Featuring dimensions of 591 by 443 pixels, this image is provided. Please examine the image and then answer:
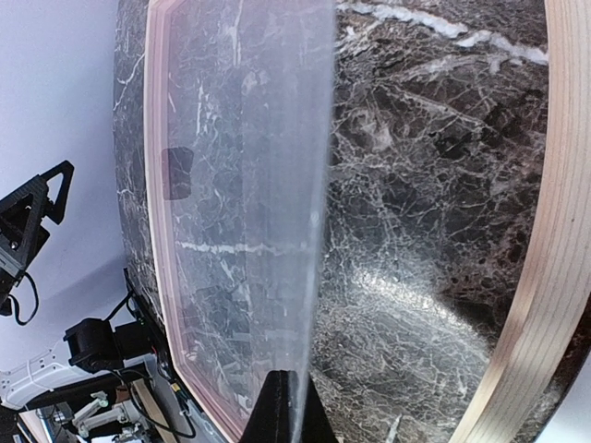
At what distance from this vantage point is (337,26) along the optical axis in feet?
0.376

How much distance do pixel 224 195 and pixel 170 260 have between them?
0.142 meters

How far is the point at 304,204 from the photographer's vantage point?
15.1 centimetres

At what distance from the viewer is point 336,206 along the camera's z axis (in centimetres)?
13.5

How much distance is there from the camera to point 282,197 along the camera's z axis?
0.163 m

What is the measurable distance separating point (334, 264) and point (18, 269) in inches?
10.58

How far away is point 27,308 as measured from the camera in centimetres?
51.6

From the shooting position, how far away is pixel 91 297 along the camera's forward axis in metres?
0.609

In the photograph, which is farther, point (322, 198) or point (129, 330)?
point (129, 330)

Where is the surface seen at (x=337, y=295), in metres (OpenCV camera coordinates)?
(0.024, 0.034, 0.144)

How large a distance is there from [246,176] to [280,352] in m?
0.112

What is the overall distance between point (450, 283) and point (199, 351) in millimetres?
296

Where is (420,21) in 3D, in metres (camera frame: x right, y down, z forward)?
(0.046, -0.069, 0.087)

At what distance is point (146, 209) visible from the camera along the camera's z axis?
38.9cm

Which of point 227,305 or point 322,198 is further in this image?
point 227,305

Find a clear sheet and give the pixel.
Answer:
(249, 185)

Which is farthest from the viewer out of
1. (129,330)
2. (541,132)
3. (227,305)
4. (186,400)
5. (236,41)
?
(129,330)

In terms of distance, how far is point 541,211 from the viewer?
2.72 inches
